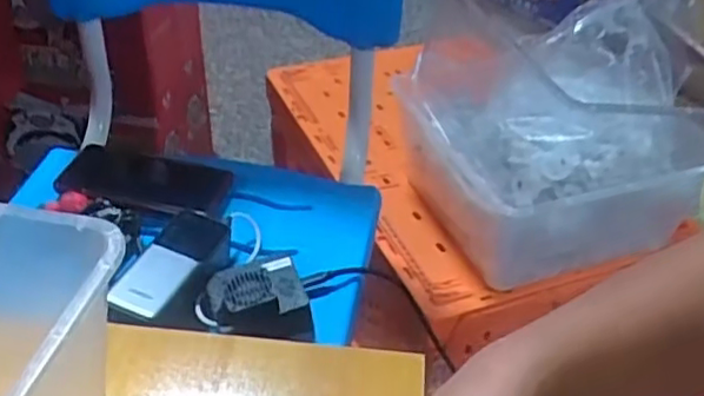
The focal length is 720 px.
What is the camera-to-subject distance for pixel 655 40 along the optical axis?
1.046 m

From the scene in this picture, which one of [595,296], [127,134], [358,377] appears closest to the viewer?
[595,296]

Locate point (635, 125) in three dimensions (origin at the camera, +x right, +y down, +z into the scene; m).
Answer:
(0.374, -0.096, 0.958)

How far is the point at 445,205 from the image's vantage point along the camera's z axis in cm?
107.6

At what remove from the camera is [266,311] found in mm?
612

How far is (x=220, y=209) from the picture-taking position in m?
0.795

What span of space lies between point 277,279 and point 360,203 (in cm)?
22.7

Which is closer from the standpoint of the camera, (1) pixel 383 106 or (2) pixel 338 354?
(2) pixel 338 354

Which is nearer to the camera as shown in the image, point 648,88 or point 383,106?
point 648,88

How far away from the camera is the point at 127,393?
0.471 meters

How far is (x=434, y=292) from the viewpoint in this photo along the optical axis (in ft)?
2.949

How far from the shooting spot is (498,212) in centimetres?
84.3

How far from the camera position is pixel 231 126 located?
90.97 inches

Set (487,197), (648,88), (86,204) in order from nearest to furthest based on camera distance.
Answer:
1. (86,204)
2. (487,197)
3. (648,88)

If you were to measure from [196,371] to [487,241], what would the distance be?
52.0 centimetres

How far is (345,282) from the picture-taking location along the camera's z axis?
696 mm

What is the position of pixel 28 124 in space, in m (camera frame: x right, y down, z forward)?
(-0.633, -0.144, 1.418)

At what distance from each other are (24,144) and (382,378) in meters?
1.189

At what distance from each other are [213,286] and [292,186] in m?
0.215

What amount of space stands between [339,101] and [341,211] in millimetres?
796

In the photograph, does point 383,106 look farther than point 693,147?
Yes

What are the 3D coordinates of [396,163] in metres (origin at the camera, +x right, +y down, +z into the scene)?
(0.074, -0.058, 1.210)

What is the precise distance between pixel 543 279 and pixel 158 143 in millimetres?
829
